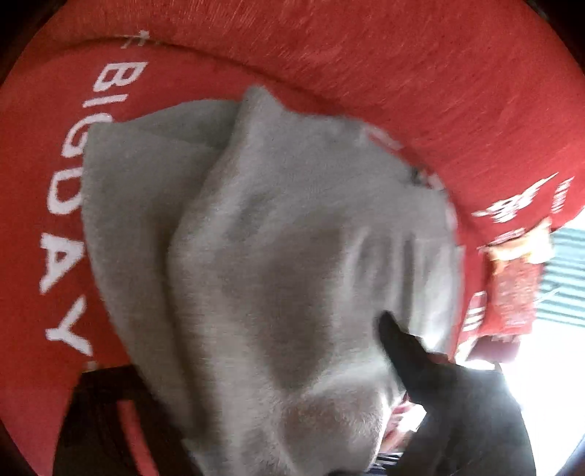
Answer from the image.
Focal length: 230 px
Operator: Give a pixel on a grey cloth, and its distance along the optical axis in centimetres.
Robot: (x=277, y=234), 15.7 cm
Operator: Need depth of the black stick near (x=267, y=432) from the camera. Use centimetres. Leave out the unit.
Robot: not found
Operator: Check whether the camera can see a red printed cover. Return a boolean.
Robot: true
